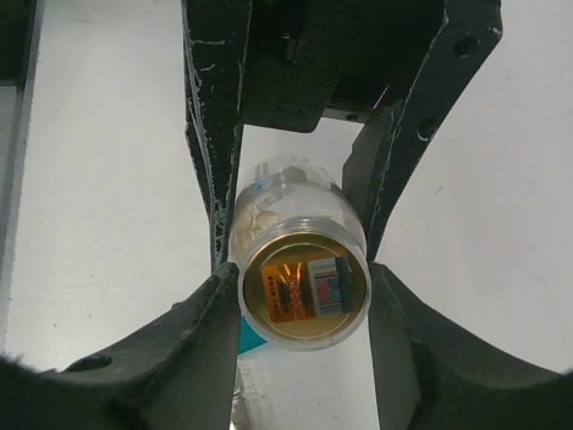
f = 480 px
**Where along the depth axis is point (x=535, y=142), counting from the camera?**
50.9 cm

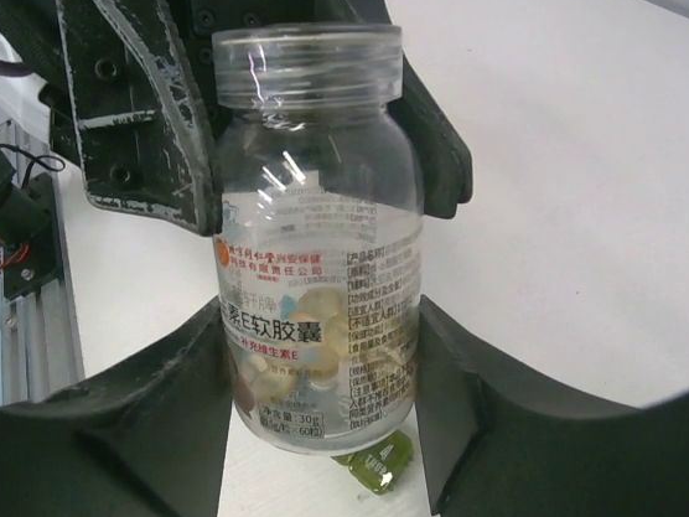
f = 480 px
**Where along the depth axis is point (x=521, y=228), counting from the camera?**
41.4 cm

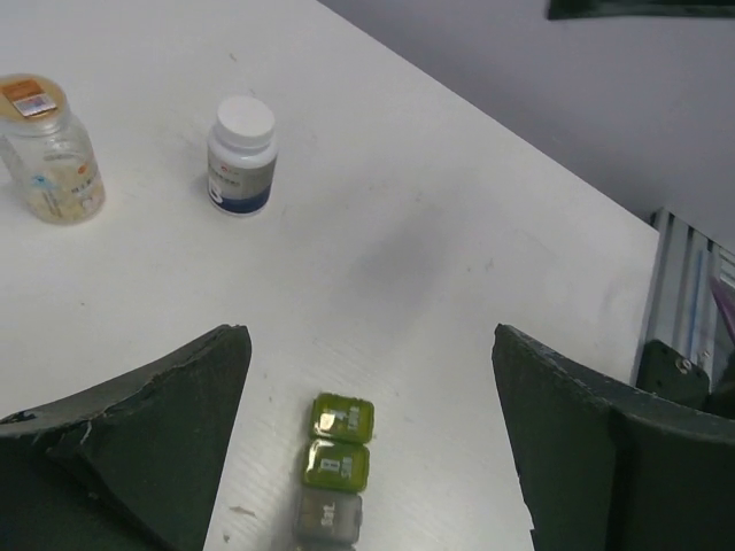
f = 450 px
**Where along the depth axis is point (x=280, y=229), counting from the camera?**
37.7 cm

